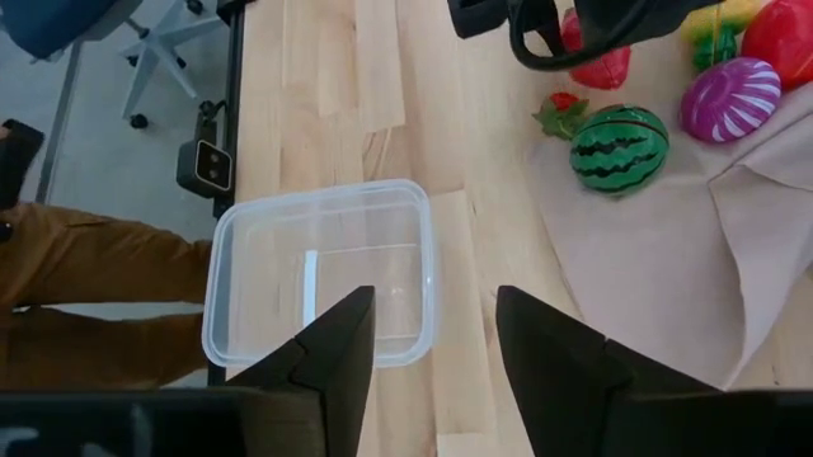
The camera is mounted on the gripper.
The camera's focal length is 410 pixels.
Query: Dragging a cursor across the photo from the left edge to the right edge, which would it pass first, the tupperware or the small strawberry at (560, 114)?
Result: the tupperware
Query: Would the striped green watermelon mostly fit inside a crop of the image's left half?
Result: no
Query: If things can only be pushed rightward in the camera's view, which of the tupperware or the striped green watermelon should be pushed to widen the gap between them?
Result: the striped green watermelon
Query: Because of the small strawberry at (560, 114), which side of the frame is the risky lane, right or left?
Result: right
